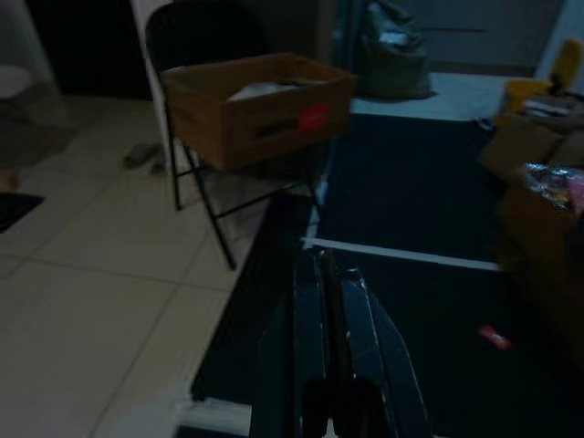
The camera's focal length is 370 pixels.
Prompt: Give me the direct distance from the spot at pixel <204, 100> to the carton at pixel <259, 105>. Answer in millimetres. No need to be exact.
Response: 125

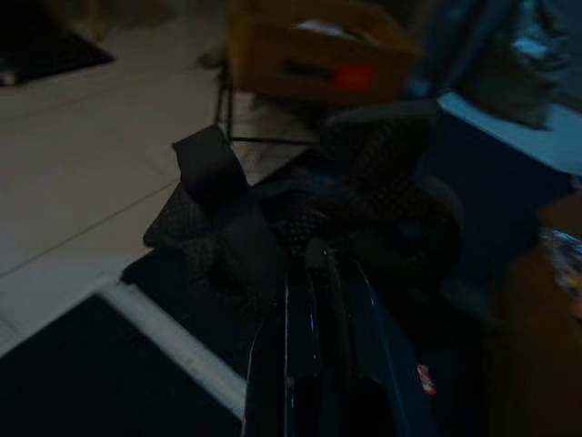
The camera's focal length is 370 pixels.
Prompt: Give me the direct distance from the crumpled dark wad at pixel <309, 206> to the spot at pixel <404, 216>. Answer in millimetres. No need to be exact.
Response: 28

